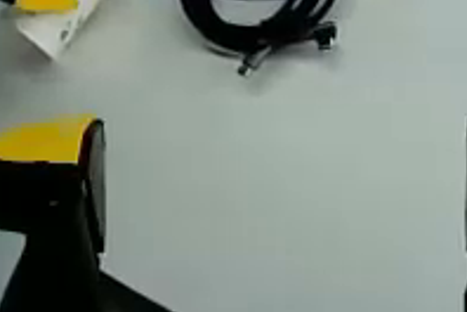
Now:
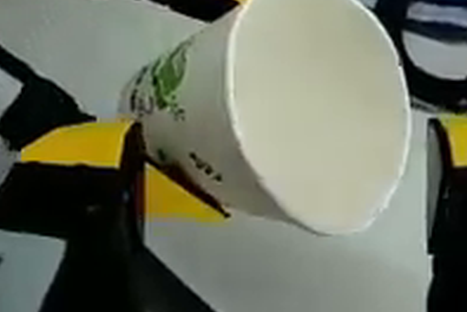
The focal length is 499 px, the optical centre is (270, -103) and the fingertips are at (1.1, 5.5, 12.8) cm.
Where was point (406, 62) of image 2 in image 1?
[214, 19]
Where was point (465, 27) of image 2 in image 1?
out of view
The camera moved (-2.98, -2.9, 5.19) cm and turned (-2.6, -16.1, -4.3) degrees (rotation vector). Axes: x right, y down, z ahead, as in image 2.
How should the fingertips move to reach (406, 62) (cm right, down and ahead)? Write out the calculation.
In image 1: (214, 19)
Lens distortion: too large to triangulate
Depth ≈ 25.6 cm
Right of the camera ≈ 7.5 cm
Down from the camera ≈ 9.1 cm
Offset = (right, down, depth) - fingertips = (7.5, 9.1, 25.6) - (1.1, 5.5, 12.8) = (6.4, 3.6, 12.8) cm
Between the fingers? no
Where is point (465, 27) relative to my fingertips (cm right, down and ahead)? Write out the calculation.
In image 1: out of view, so can't triangulate
Depth ≈ 26.4 cm
Right of the camera ≈ 11.2 cm
Down from the camera ≈ 7.5 cm
Offset = (right, down, depth) - fingertips = (11.2, 7.5, 26.4) - (1.1, 5.5, 12.8) = (10.1, 2.0, 13.6) cm
Between the fingers? no
